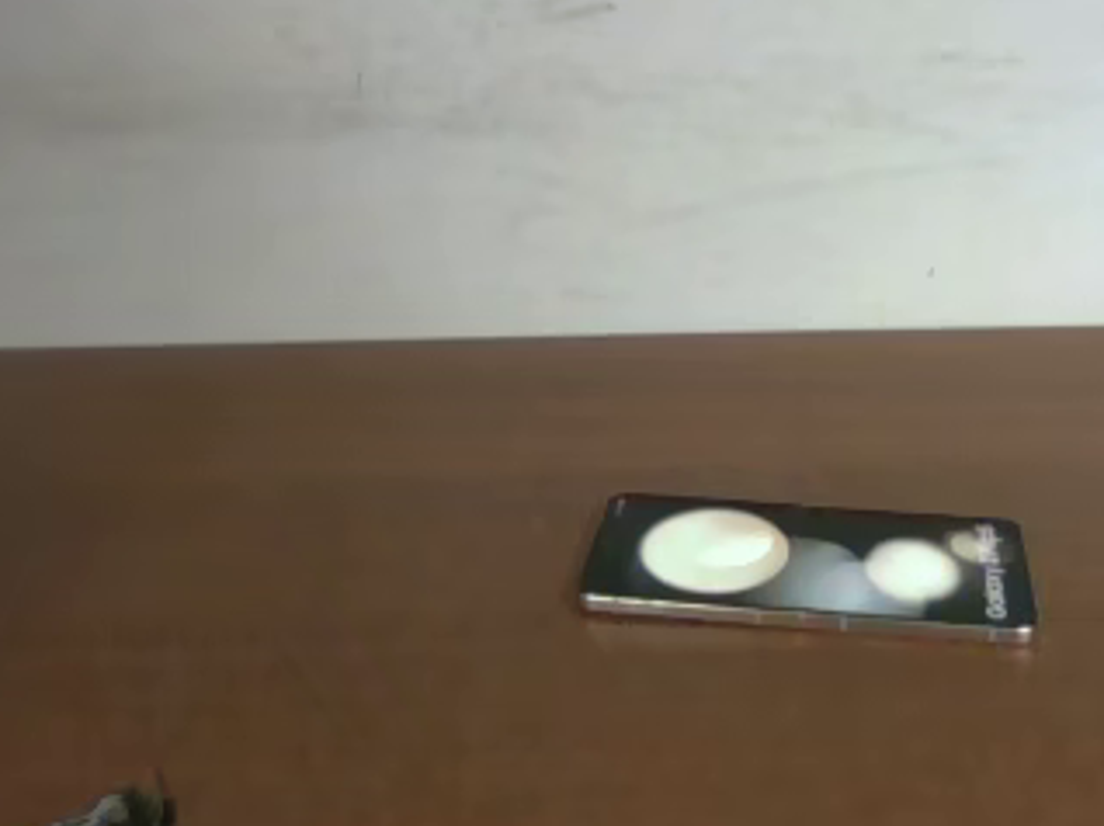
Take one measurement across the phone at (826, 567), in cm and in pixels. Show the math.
True size: about 17.0 cm
Opposite edges: (590, 551), (1030, 582)
Size in pixels = sqrt((1030 - 590)^2 + (582 - 551)^2) = 441 px
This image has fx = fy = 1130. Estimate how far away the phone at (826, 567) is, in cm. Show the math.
Depth = focal length * true size / size in pixels = 1130 * 17.0 / 441 = 43.6 cm
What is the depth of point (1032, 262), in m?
0.621
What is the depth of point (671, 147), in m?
0.586
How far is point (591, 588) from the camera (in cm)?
42.5
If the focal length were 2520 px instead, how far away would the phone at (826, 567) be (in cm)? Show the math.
Depth = focal length * true size / size in pixels = 2520 * 17.0 / 441 = 97.1 cm
